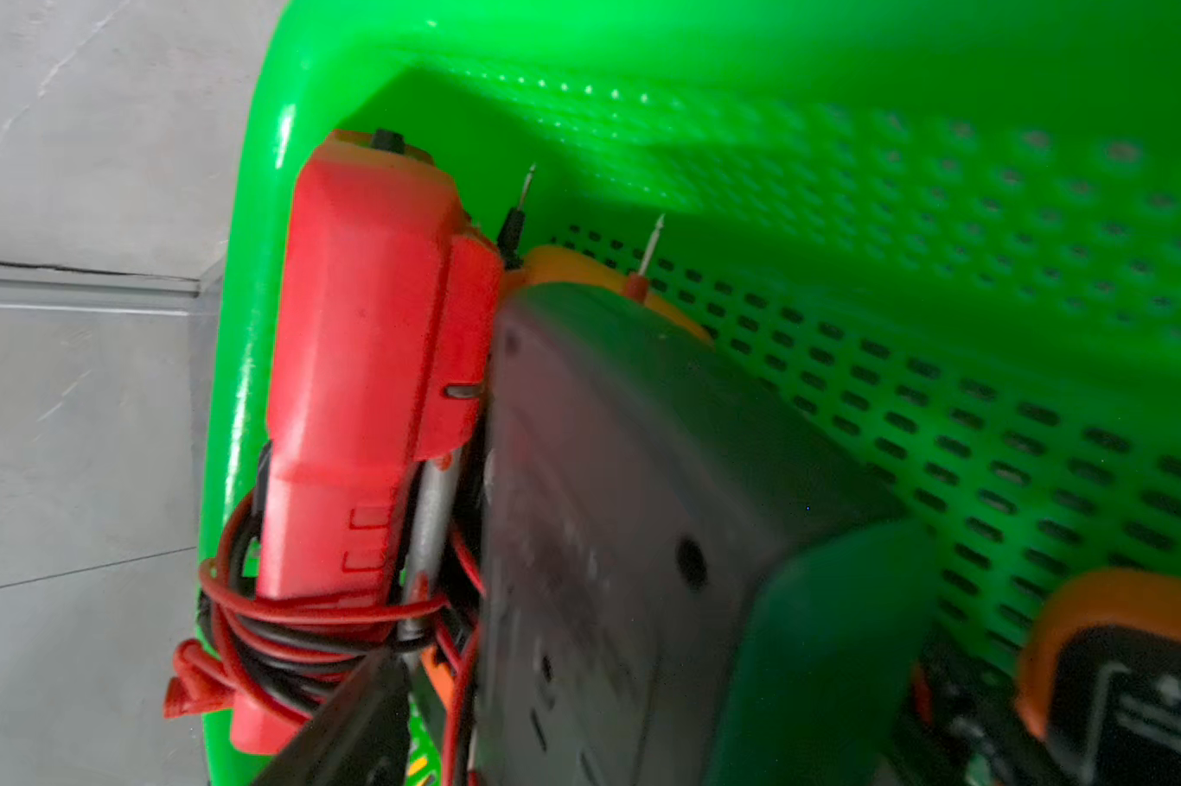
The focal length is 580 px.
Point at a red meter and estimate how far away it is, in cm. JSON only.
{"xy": [394, 270], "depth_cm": 13.6}
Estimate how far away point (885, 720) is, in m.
0.067
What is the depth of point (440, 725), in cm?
19.3
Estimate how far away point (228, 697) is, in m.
0.169
